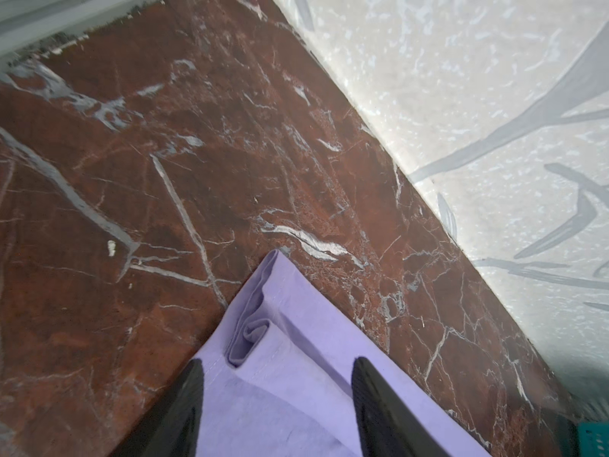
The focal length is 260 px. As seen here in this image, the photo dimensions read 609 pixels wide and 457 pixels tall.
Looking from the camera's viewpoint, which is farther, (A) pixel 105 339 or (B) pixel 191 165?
(B) pixel 191 165

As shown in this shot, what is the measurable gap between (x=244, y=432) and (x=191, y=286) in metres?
0.095

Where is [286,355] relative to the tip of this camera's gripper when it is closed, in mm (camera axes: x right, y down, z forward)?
(-2, 27, 74)

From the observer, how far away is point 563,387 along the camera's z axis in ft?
1.928

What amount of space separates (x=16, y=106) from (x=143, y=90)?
6.9 cm

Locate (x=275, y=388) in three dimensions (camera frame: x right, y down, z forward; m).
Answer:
(-0.021, 0.103, 0.177)

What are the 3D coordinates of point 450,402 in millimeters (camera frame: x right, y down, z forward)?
(169, 191, 320)

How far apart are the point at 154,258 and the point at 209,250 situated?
36 mm

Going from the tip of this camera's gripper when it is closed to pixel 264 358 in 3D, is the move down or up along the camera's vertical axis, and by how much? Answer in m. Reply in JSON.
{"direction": "down", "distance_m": 0.023}

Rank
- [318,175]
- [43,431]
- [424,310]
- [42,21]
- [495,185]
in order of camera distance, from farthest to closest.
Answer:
[495,185]
[424,310]
[318,175]
[42,21]
[43,431]

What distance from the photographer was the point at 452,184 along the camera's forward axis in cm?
40.8

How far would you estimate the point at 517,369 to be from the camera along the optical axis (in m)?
0.462

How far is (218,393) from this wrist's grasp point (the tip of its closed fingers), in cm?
9.2

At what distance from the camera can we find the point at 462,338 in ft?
1.224

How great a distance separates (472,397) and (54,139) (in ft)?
1.603

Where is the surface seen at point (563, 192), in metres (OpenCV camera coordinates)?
(0.327, -0.043, 0.363)

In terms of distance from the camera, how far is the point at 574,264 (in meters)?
0.430

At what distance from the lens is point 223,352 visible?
0.533ft

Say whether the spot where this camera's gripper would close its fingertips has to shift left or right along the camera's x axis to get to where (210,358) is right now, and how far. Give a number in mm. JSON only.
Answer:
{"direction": "left", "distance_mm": 50}

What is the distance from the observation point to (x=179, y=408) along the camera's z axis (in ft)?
0.228

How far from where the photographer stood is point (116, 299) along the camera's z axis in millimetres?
135

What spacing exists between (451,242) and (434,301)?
114 millimetres

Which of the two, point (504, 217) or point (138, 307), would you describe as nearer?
point (138, 307)

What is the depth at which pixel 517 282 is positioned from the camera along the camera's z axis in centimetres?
49.3

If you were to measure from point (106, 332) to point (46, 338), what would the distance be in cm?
2.5

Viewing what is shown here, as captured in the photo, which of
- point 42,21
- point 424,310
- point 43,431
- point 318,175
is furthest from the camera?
point 424,310

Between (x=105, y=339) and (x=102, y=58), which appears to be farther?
(x=102, y=58)
